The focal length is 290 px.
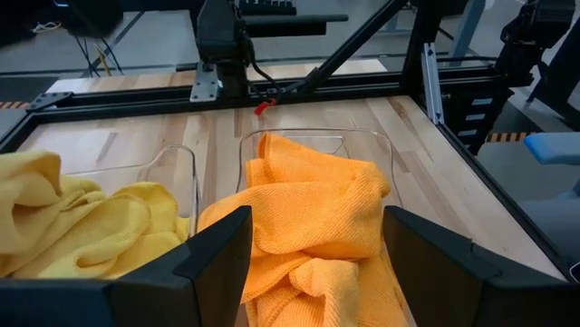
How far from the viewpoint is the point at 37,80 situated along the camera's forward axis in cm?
255.6

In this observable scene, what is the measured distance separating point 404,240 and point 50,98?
0.711 meters

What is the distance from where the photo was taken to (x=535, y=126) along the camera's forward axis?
1.925 metres

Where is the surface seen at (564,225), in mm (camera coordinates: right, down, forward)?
(535, 117, 572)

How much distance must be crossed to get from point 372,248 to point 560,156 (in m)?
0.666

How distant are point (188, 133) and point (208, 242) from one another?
0.474 meters

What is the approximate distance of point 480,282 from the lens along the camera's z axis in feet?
0.192

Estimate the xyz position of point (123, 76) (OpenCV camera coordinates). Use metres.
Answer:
(-0.381, -0.202, 0.657)

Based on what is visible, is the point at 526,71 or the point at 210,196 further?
the point at 526,71

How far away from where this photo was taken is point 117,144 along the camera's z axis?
0.491 meters

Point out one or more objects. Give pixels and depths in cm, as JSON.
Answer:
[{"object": "orange towels", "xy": [313, 213], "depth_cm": 24.5}]

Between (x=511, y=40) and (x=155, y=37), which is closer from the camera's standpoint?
(x=511, y=40)

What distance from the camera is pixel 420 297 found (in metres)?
0.081

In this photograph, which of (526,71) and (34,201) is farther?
(526,71)

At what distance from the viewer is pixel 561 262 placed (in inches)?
12.80

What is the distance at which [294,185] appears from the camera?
0.866 feet

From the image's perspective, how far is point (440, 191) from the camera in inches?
16.37

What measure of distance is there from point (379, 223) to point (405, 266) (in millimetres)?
159
